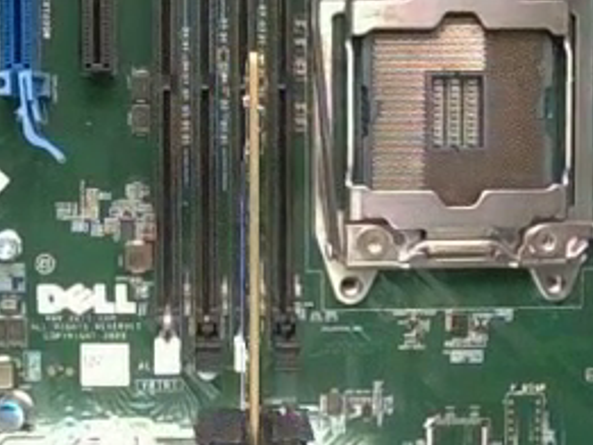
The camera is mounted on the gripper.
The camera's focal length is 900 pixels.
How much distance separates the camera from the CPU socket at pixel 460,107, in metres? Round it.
0.25 metres

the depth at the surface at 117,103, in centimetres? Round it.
24 centimetres

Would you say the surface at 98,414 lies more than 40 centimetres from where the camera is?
no

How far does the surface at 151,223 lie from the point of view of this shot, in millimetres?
241 millimetres

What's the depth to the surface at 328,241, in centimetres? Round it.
25 centimetres

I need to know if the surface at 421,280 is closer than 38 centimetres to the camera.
yes

